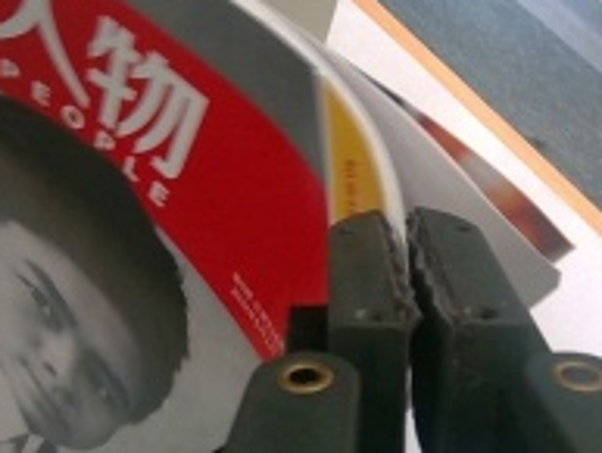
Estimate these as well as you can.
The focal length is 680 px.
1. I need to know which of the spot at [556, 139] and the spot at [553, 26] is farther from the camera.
Looking at the spot at [556, 139] and the spot at [553, 26], the one further back is the spot at [553, 26].
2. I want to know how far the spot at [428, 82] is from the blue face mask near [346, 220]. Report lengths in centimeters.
I'd need a view that shows the blue face mask, and this one doesn't.
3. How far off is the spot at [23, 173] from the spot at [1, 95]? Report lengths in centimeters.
The actual distance between the spot at [1, 95] and the spot at [23, 173] is close to 2.1 centimeters.
